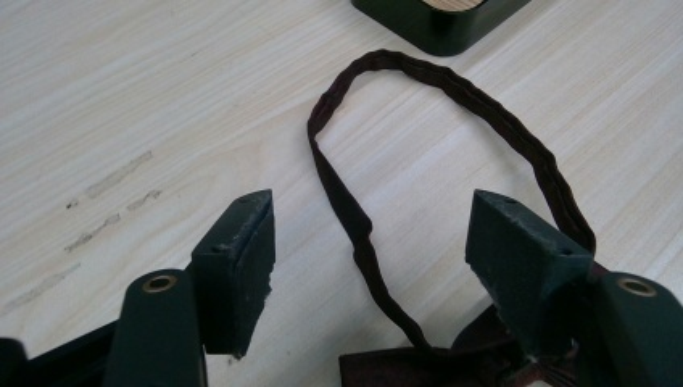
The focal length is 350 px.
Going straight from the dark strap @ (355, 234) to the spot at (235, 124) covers 0.096 metres.
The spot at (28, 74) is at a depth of 0.232 metres.
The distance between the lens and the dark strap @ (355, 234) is 0.164 metres.
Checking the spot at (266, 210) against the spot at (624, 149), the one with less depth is the spot at (266, 210).
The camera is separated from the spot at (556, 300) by 0.071 metres.
